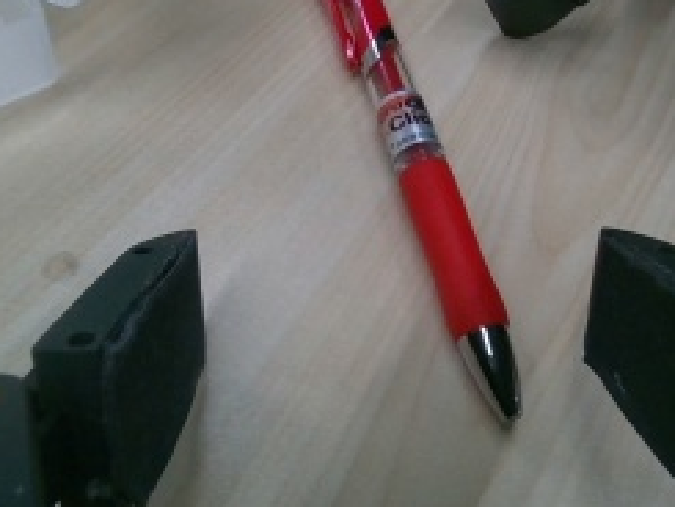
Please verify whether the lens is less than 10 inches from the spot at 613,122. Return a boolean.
true
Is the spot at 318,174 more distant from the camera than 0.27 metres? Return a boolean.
false
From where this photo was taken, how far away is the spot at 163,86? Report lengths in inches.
5.5 inches
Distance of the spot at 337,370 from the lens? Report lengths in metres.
0.111 metres
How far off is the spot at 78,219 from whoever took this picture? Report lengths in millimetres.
118 millimetres
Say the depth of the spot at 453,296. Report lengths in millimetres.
116 millimetres
